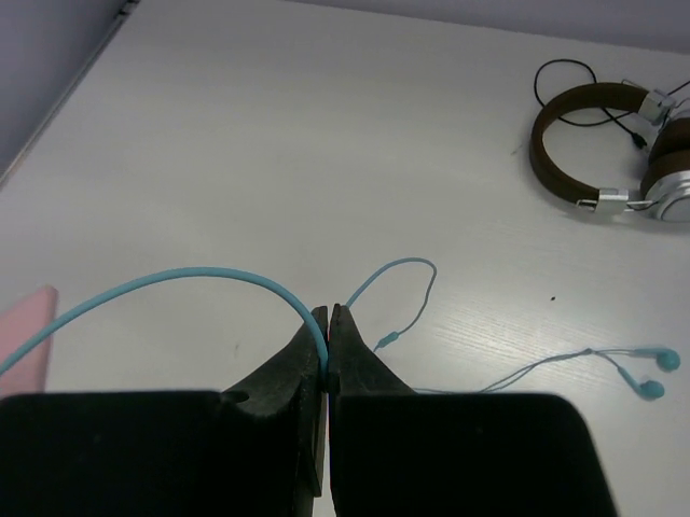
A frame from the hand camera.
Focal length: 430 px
### Which is more close to camera, the spot at (116, 172) or the brown-and-silver headphones @ (605, 152)?
Going with the brown-and-silver headphones @ (605, 152).

### Is the separation between the spot at (168, 74) and the camera under 10 inches?
no

### From the brown-and-silver headphones @ (605, 152), how far is the spot at (598, 298)?
About 6.8 inches apart.

### Would you say the spot at (598, 298) sits under 40 inches away from the camera?
yes

### Does the spot at (160, 312) fall at a range of less than 8.8 inches from the camera?
no

### Which is more close to camera, the spot at (486, 199) or the spot at (321, 24)?
That would be the spot at (486, 199).

### Estimate how far the spot at (486, 199) lies from the spot at (321, 24) in the physical scene.
Best guess: 14.4 inches.

### What depth does the camera see the spot at (336, 30) at?
Roughly 23.7 inches from the viewpoint.

